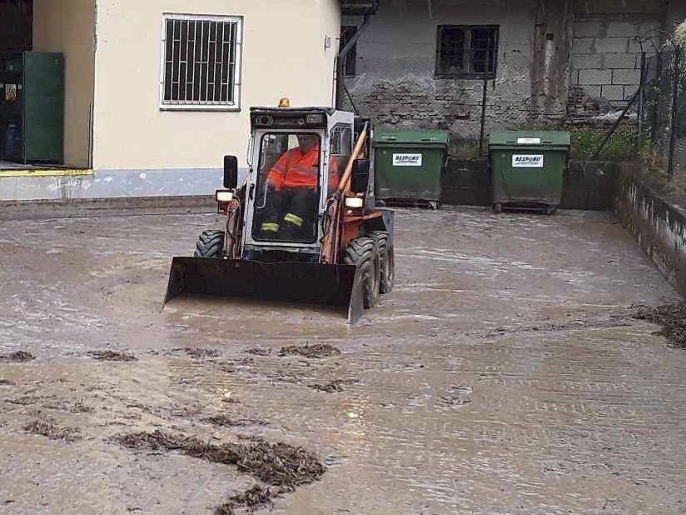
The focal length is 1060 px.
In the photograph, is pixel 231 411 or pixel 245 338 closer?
pixel 231 411

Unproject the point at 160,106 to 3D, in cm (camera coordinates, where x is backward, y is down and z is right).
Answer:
(-1562, -222, -269)

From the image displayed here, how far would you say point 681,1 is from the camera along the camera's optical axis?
20172mm

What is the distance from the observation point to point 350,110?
20.7 metres

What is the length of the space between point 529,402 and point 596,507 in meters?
1.76

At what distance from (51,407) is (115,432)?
614mm

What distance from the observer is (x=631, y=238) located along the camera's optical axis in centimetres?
1474

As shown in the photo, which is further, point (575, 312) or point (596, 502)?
point (575, 312)

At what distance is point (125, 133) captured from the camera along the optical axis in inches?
606

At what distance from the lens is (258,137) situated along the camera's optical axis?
9359mm

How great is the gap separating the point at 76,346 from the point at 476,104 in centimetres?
1451

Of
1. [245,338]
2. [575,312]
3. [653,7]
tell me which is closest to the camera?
[245,338]

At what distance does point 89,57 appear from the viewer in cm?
1520

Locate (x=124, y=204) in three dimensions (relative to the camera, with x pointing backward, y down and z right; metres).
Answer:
(-15.38, -0.77, -3.16)

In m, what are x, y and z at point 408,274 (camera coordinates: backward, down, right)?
(-11.31, 0.18, 0.70)

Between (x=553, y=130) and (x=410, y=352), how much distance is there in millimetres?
13557

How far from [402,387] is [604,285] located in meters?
4.86

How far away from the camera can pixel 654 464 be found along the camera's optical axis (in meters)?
5.64

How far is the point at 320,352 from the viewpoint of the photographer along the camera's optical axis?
25.3 feet

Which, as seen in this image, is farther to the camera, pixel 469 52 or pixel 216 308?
pixel 469 52

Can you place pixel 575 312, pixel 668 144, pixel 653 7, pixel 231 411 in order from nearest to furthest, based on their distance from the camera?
1. pixel 231 411
2. pixel 575 312
3. pixel 668 144
4. pixel 653 7

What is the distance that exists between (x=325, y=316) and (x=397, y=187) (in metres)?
8.91

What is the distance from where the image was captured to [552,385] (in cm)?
716
